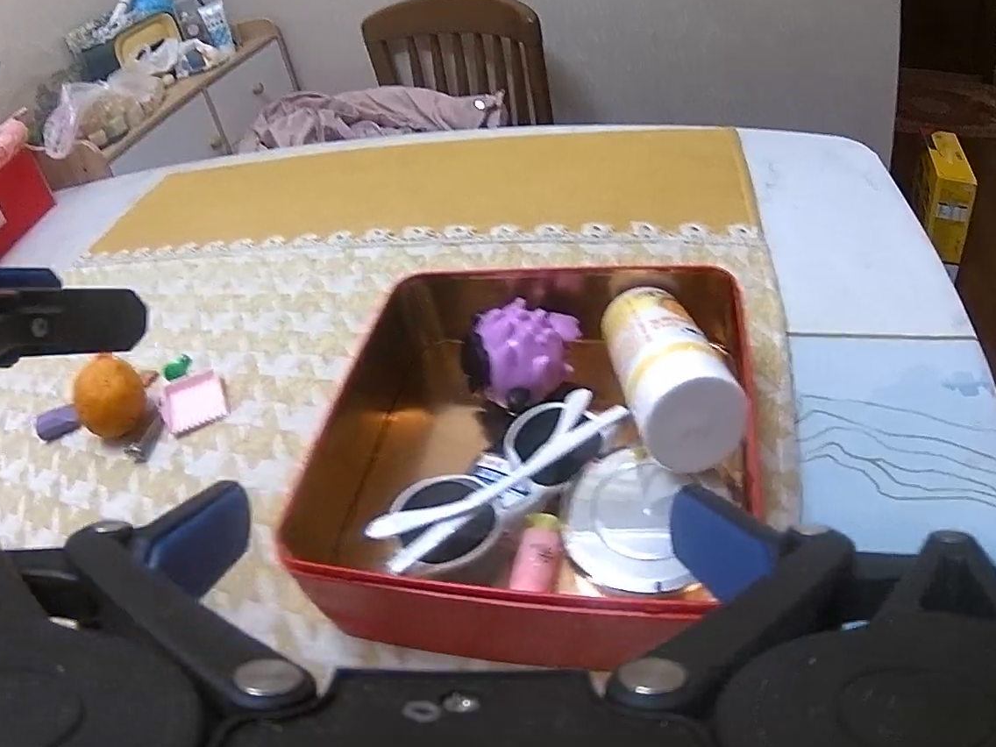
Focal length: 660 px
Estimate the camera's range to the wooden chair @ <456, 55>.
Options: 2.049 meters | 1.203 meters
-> 1.203 meters
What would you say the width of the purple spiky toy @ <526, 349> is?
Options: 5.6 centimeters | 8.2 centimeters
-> 5.6 centimeters
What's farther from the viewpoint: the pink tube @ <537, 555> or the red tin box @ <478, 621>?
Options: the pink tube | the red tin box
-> the pink tube
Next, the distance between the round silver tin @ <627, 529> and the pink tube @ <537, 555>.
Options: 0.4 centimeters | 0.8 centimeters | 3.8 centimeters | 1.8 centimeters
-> 3.8 centimeters
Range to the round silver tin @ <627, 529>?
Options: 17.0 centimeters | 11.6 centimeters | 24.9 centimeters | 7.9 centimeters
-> 24.9 centimeters
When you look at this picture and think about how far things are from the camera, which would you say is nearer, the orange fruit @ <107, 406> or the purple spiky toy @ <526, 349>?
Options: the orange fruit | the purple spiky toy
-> the purple spiky toy
